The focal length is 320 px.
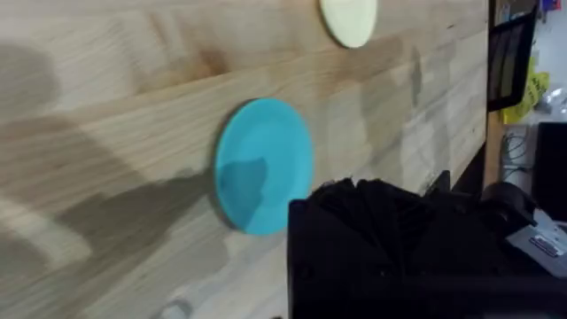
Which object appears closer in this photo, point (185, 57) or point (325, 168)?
point (185, 57)

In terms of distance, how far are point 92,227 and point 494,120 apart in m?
2.140

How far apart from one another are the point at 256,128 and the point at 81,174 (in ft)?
0.422

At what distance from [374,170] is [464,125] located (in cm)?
47.1

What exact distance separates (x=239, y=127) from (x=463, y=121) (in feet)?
2.280

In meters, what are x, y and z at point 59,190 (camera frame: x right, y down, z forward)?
(-0.114, 0.015, 0.166)

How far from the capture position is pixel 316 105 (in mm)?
326

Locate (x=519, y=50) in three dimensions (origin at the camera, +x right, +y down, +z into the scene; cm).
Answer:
(85.3, -40.2, 115.2)

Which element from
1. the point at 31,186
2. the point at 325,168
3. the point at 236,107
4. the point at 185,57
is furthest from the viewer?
the point at 325,168

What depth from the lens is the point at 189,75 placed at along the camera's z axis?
0.218 meters

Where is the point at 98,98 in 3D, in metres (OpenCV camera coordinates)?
(-0.100, -0.035, 0.177)

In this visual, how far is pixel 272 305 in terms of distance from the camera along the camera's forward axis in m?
0.298

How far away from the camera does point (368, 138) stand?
415 millimetres

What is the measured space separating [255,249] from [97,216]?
133 mm

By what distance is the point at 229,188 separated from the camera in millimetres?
244

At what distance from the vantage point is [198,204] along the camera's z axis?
0.751ft

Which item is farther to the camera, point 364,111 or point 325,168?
point 364,111

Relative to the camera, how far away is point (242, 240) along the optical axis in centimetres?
26.4

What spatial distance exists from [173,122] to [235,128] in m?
0.049

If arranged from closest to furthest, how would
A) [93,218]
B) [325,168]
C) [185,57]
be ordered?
1. [93,218]
2. [185,57]
3. [325,168]

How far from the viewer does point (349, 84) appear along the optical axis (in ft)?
1.213

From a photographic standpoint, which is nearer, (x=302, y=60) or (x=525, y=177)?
(x=302, y=60)

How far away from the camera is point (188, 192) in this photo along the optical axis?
0.730ft
